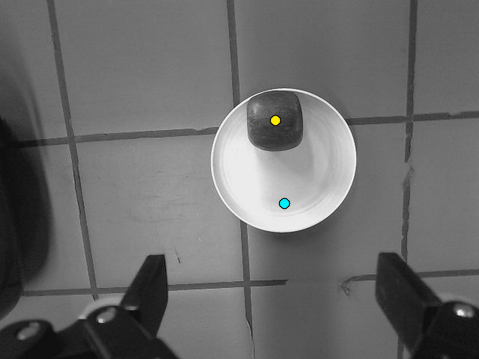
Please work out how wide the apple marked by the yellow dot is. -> About 2.6 in
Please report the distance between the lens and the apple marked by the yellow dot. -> About 16.1 in
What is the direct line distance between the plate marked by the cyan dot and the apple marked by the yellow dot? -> About 5.6 in
